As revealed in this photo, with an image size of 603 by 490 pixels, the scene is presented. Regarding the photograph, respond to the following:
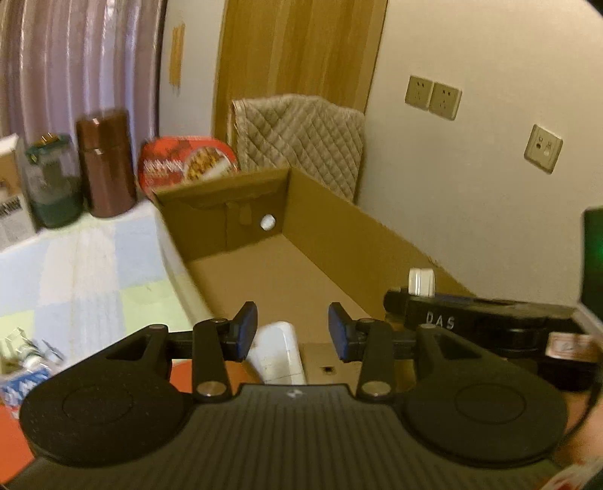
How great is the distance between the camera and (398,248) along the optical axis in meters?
0.302

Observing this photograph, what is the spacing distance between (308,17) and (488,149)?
55.4cm

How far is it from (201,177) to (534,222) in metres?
0.755

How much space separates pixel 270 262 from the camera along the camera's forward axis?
428 millimetres

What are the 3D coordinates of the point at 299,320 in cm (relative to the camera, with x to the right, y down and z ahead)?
(0.5, 10.2, 35.1)

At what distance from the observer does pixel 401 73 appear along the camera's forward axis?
0.686 m

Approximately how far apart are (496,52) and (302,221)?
0.645 meters

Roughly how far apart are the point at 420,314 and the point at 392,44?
0.844m

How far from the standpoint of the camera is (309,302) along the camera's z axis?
1.236 ft

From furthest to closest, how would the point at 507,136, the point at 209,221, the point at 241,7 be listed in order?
the point at 507,136 → the point at 241,7 → the point at 209,221

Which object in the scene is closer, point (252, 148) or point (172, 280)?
point (172, 280)

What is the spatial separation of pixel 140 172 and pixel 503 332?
1.916ft

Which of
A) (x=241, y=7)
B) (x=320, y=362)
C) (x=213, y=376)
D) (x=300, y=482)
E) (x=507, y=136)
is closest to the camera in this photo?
(x=300, y=482)

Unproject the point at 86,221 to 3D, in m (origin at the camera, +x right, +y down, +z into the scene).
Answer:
(-0.397, -0.037, 0.429)

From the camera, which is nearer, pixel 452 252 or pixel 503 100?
pixel 503 100

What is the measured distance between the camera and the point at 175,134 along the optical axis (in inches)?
36.04

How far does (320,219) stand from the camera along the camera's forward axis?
1.306 feet

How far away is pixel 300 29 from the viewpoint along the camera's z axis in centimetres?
55.0

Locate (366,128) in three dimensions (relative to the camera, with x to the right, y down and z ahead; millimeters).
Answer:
(232, -368, 854)

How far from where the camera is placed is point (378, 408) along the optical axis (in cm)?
5.4

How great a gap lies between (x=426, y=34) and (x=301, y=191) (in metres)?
0.637

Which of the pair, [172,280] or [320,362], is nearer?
[320,362]

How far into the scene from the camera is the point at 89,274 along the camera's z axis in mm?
338
